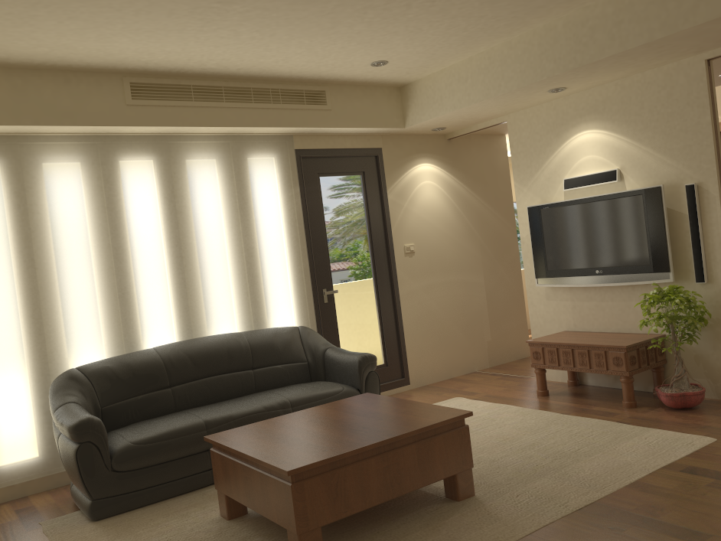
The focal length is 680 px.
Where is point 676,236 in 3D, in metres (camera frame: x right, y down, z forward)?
(2.48, -0.27, 5.29)

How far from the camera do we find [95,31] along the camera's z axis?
421 cm

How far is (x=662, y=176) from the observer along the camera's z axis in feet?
17.5

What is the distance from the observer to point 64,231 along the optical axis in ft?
16.8

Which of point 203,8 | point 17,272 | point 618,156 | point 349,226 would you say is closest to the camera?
point 203,8

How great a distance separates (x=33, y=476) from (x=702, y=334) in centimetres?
510

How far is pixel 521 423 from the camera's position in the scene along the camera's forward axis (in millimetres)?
5174

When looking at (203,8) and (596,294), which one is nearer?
(203,8)

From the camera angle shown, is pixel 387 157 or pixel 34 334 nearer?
pixel 34 334

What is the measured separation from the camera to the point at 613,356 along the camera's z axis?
5274 mm

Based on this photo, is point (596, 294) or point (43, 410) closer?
point (43, 410)

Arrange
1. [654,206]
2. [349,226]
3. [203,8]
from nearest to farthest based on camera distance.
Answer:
[203,8] < [654,206] < [349,226]

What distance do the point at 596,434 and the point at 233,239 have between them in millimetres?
3288

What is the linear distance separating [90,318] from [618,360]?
4065 mm

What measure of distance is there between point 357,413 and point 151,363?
1795mm

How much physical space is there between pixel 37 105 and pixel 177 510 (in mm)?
2925

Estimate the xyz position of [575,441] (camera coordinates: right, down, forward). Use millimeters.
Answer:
(1460, 1156, 4585)

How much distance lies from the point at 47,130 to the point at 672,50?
14.8 ft

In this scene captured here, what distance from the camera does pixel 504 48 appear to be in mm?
5490

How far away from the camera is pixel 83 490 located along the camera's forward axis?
164 inches

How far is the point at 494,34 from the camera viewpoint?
5.23 metres

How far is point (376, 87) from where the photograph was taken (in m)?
6.46

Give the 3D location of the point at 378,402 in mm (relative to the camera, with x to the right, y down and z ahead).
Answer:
(116, 844, 4355)
